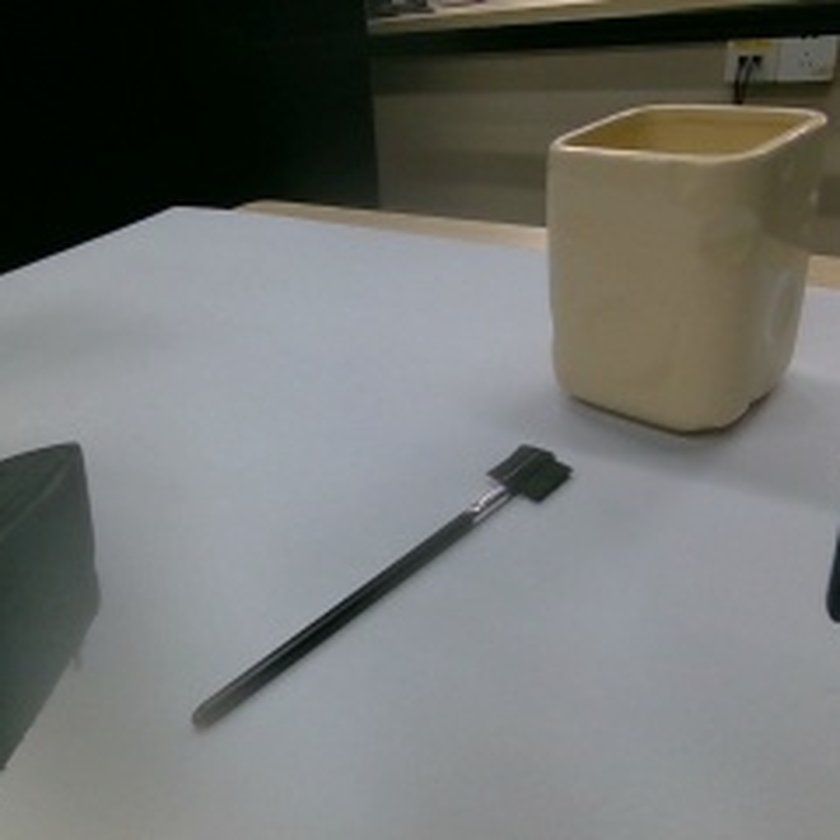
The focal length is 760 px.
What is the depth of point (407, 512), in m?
0.285
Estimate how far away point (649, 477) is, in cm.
28.4
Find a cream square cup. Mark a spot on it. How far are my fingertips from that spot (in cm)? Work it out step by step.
Where the fingertips would meet: pixel (450, 462), depth ≈ 11.2 cm
Cream square cup: pixel (684, 183), depth ≈ 25.0 cm
Forward = object depth - fingertip depth = 25.0 - 11.2 = 13.8 cm
Right of the fingertips ≈ 8.8 cm
Down from the fingertips ≈ -8.4 cm
Straight-line distance = sqrt(forward^2 + right^2 + down^2) = sqrt(13.8^2 + 8.8^2 + (-8.4)^2) = 18.4 cm
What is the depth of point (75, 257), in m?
0.630
